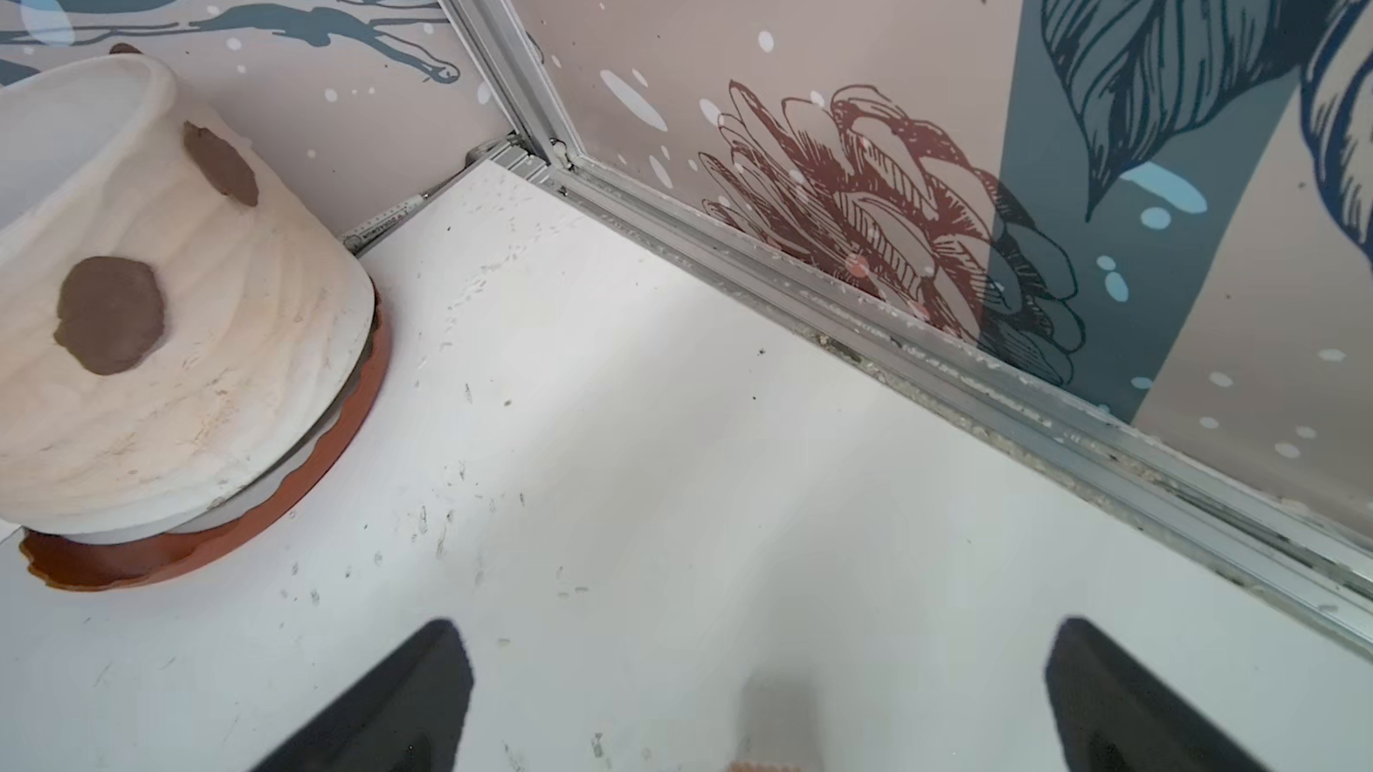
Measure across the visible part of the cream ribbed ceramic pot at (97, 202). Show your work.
Actual size ≈ 22.1 cm
Edges: (143, 57), (143, 525)
Size in the image = 525 − 57 = 468 px
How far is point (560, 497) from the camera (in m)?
0.303
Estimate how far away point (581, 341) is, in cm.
36.3
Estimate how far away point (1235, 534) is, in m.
0.241
